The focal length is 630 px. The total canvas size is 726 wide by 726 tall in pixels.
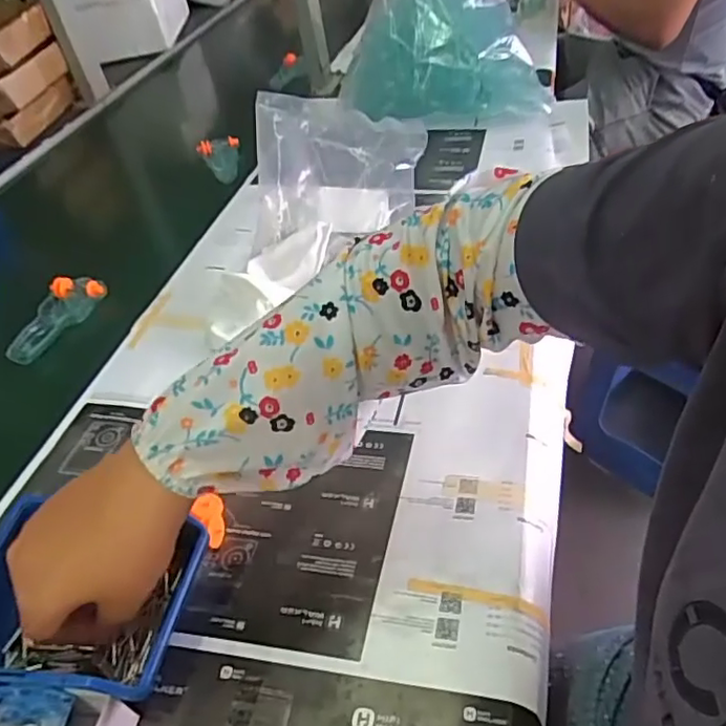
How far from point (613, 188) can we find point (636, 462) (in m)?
1.094

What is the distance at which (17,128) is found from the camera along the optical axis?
3.582 ft

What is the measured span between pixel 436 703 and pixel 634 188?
0.951 ft

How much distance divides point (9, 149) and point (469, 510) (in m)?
1.024

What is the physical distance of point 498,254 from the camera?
12.27 inches

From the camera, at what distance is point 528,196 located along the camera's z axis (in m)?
0.311

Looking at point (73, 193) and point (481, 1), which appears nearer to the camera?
point (481, 1)

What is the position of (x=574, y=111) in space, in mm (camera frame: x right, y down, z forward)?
(296, -349, 866)

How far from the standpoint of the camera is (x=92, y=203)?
3.963 feet

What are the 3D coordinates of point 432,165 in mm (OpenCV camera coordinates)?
(93, -258, 827)

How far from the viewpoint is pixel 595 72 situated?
128.8 cm

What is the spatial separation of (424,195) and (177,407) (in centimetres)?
52.6

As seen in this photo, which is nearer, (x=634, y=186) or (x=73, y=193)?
(x=634, y=186)

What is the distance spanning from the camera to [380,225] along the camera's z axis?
0.732 m

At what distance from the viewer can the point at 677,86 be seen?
1175 mm

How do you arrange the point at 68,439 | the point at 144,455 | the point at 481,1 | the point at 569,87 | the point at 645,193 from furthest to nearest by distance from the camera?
the point at 569,87 → the point at 481,1 → the point at 68,439 → the point at 144,455 → the point at 645,193

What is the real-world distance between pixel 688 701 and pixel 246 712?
247mm

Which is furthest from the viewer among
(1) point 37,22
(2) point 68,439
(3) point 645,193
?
(1) point 37,22

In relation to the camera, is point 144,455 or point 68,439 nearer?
point 144,455

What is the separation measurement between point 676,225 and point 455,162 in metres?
0.649

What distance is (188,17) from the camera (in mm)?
1685

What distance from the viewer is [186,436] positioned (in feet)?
1.081

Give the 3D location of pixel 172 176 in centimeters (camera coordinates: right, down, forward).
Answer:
(-38.0, -37.3, 131.8)
